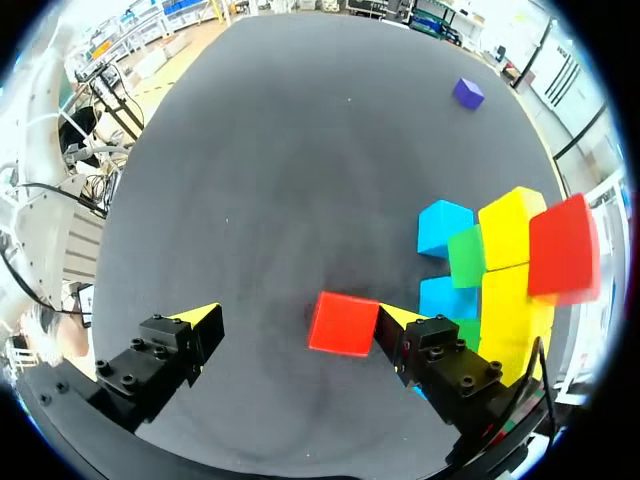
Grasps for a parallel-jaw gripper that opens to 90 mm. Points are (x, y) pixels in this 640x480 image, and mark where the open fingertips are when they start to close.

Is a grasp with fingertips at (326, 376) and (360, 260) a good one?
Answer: Yes

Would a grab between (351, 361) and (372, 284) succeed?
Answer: Yes

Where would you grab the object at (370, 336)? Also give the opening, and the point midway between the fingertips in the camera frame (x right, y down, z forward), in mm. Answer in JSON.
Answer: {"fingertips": [[294, 310], [381, 325]], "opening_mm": 54, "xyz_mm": [19, 51, 116]}

